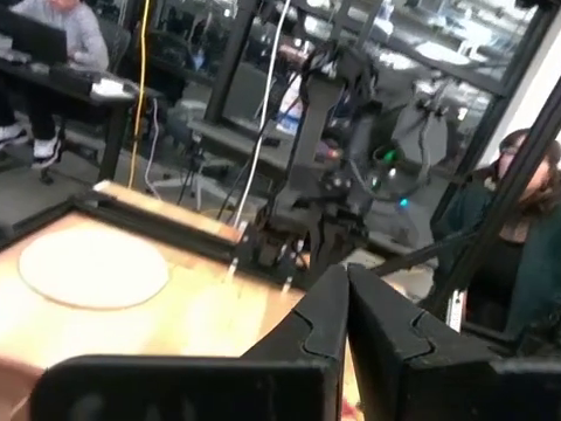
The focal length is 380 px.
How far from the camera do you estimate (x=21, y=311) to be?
0.48m

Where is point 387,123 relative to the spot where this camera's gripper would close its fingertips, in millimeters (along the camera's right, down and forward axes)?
(97, -115, 297)

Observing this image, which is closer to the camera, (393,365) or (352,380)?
(393,365)

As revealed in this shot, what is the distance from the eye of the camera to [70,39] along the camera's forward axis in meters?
2.22

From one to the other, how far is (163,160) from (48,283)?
2408 mm

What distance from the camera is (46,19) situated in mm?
2165

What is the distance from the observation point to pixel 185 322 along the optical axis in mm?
558

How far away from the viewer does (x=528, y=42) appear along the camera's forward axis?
234.9 cm

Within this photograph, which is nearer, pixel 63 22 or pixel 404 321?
pixel 404 321

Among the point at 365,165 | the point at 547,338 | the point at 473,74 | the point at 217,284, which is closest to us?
the point at 365,165

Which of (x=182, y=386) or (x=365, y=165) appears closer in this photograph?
(x=182, y=386)

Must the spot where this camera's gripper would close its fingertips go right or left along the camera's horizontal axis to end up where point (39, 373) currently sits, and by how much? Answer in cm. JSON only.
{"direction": "left", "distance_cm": 23.9}

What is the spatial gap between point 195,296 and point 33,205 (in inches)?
76.81

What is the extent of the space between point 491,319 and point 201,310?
655mm

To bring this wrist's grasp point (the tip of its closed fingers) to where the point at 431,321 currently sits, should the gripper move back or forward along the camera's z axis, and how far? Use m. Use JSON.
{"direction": "back", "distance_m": 0.039}

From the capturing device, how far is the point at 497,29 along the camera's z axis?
2410mm

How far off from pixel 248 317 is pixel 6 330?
1.004 ft

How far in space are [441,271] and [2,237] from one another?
0.73 metres

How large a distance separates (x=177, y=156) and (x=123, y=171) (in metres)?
0.61

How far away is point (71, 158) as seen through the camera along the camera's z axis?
285.1cm

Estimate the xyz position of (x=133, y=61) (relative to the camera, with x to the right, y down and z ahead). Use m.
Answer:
(-1.008, -1.031, 2.714)

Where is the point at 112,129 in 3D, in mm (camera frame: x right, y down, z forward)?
(-893, -435, 2109)

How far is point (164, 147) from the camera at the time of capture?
2828 mm

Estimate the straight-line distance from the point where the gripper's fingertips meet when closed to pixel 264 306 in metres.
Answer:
0.56

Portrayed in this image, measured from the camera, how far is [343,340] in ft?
0.21

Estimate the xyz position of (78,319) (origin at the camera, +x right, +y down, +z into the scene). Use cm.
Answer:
(-25.4, 13.9, 49.9)

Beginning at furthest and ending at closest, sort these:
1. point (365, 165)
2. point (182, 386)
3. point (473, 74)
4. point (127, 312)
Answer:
1. point (473, 74)
2. point (127, 312)
3. point (365, 165)
4. point (182, 386)
